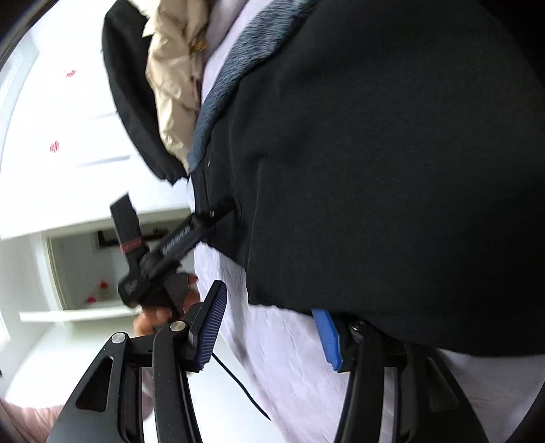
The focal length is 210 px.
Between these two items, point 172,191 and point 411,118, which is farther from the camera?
point 172,191

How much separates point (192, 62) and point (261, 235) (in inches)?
15.61

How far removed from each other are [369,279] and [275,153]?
0.256 feet

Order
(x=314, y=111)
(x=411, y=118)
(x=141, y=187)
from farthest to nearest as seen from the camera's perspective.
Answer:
(x=141, y=187)
(x=314, y=111)
(x=411, y=118)

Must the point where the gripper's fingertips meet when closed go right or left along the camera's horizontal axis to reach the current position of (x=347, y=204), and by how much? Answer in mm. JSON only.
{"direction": "right", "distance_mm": 29}

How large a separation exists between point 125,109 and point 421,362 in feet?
2.039

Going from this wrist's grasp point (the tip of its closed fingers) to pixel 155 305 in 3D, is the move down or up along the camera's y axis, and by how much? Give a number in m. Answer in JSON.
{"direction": "down", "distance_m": 0.048}

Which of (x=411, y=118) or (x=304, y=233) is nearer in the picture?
(x=411, y=118)

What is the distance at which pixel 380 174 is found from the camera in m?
0.060

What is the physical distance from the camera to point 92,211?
3.400 ft

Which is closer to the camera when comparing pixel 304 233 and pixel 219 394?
pixel 304 233

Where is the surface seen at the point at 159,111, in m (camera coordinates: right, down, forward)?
(-0.243, -0.269, 0.369)

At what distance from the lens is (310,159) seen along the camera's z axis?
0.088m

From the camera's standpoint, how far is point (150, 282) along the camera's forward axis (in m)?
0.198

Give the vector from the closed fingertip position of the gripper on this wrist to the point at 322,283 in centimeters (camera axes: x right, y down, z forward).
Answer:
(2.3, -1.3, -3.9)

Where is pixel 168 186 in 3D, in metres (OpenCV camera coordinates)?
(-0.674, -0.307, 1.290)

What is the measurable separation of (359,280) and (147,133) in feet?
1.811

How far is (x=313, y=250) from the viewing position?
9.3 centimetres

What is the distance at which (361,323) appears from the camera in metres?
0.077

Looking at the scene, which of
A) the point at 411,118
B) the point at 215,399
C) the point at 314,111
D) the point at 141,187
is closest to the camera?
the point at 411,118

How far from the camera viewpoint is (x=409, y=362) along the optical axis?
52mm

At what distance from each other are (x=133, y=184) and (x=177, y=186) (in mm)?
327

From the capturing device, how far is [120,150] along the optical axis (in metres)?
1.108

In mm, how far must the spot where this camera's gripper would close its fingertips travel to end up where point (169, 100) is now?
427

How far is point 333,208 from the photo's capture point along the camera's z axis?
0.267ft

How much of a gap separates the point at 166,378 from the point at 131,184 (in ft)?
4.869

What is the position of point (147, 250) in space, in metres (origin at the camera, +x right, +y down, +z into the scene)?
(-0.138, 0.022, 0.211)
